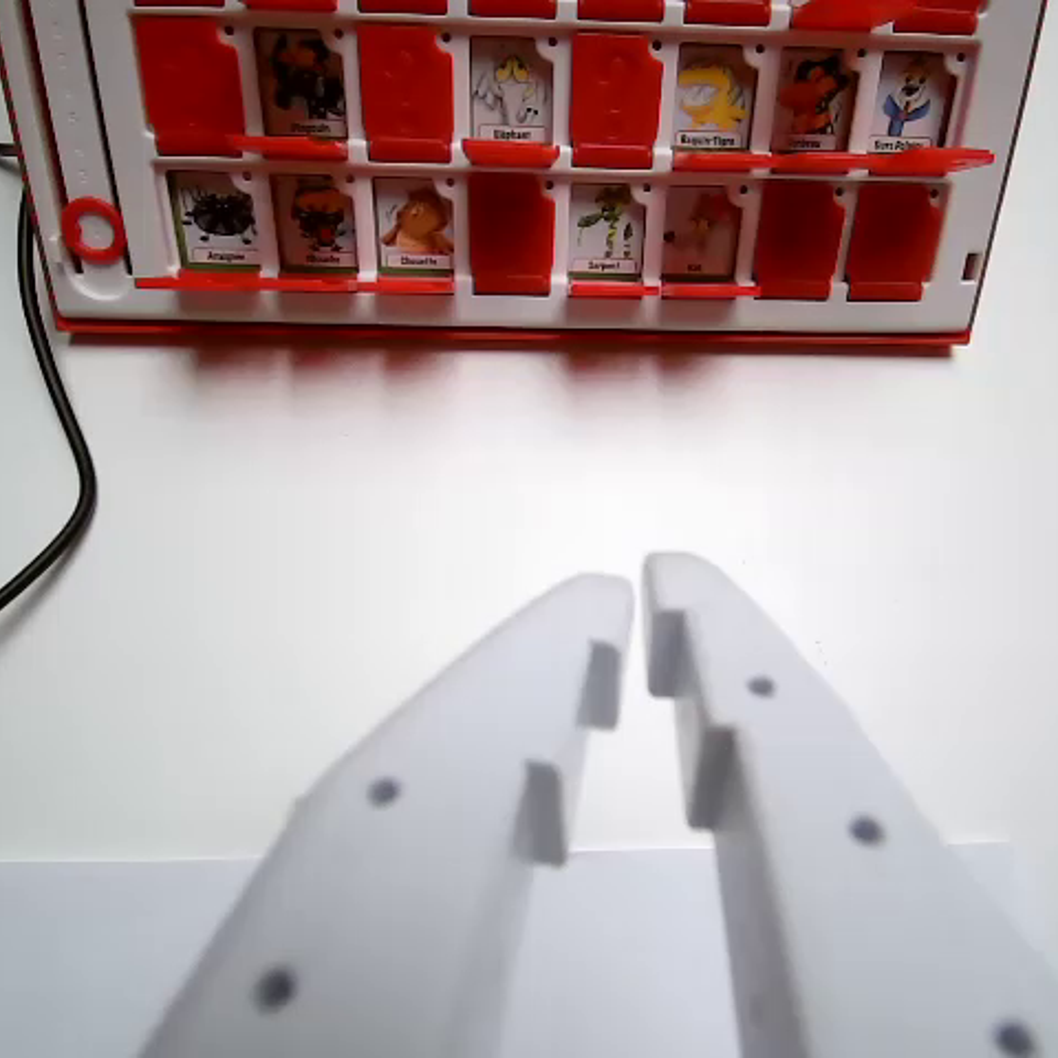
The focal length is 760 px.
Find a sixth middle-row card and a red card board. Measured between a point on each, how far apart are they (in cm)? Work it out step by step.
Sixth middle-row card: pixel (717, 98), depth ≈ 23.8 cm
Red card board: pixel (510, 327), depth ≈ 26.0 cm
Gap in the image plane ≈ 9.3 cm
Depth gap = 26.0 - 23.8 = 2.2 cm
Distance = sqrt(gap in the image plane^2 + depth gap^2) = sqrt(9.3^2 + 2.2^2) = 9.6 cm
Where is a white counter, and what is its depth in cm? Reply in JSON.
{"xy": [395, 486], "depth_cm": 24.5}
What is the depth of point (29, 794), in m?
0.202
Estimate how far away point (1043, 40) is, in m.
0.353
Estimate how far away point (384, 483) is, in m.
0.245
